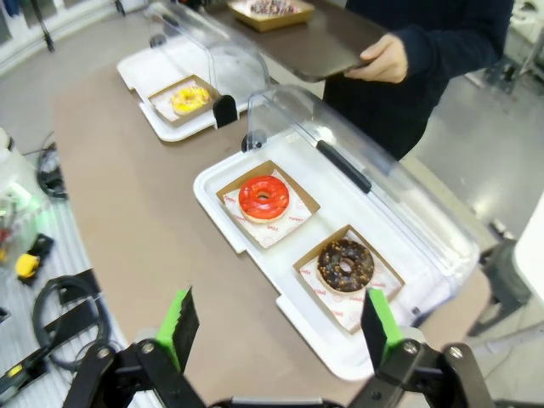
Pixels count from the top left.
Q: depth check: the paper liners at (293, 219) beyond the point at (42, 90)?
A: no
